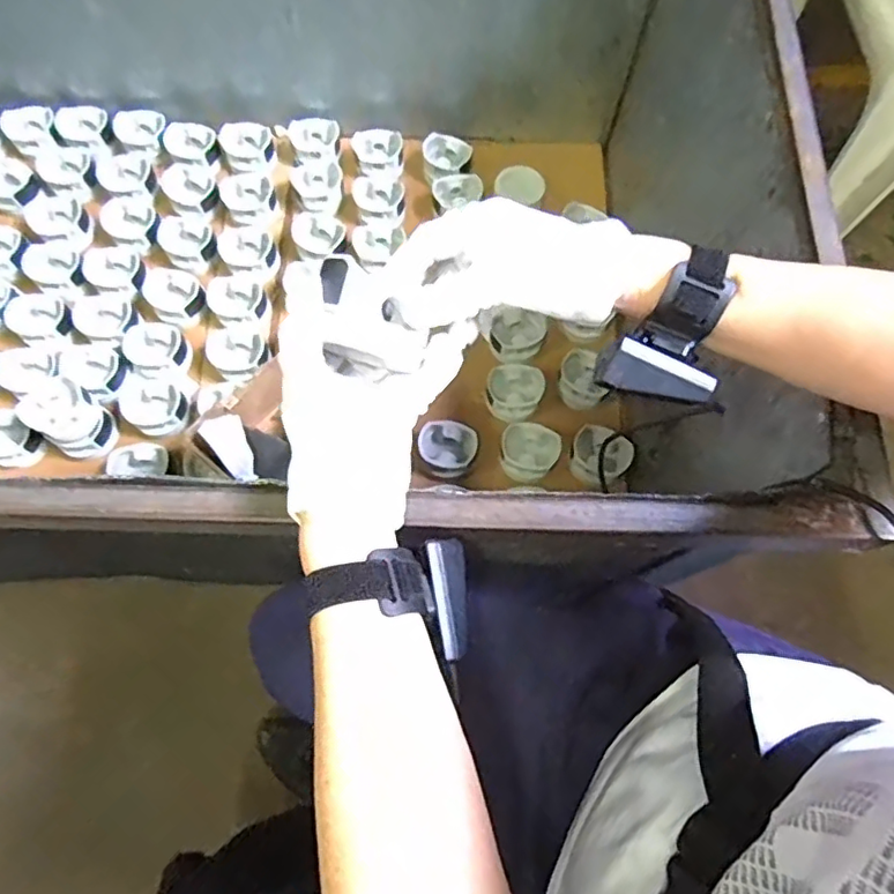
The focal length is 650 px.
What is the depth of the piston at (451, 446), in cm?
87.9
